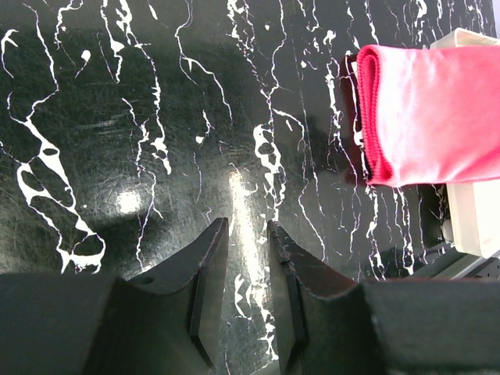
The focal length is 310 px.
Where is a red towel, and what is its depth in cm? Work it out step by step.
Pixel: (430, 101)
Endpoints: (428, 50), (428, 182)
Apparent size = 182 - 50 = 132 px
Actual size ≈ 14.9 cm
Depth = focal length * actual size / apparent size = 310 * 14.9 / 132 = 35.0 cm
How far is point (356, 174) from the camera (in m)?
0.329
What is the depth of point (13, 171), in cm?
17.0
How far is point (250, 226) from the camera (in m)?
0.254
